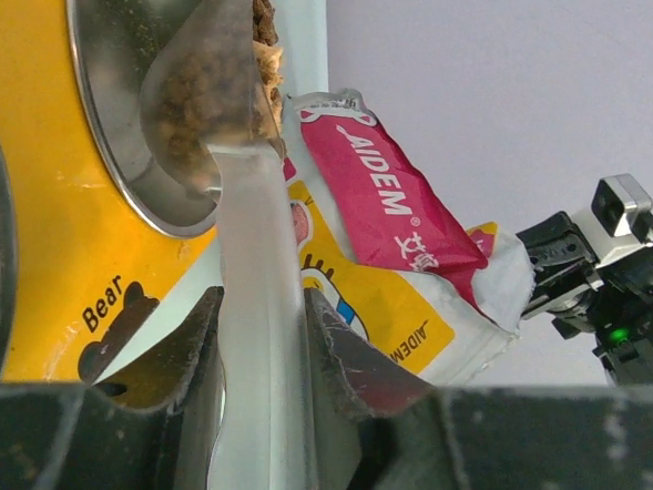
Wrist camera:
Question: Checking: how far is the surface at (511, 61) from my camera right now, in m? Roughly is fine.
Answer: 0.71 m, roughly.

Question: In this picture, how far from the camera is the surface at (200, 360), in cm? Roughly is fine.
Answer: That's 9 cm.

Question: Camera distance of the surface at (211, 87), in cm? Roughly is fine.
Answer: 14 cm, roughly.

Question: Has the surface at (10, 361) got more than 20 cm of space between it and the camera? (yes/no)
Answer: no

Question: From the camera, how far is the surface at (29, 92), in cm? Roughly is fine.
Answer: The camera is 10 cm from the surface at (29, 92).

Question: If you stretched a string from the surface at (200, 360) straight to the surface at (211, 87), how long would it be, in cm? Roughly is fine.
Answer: Roughly 9 cm.

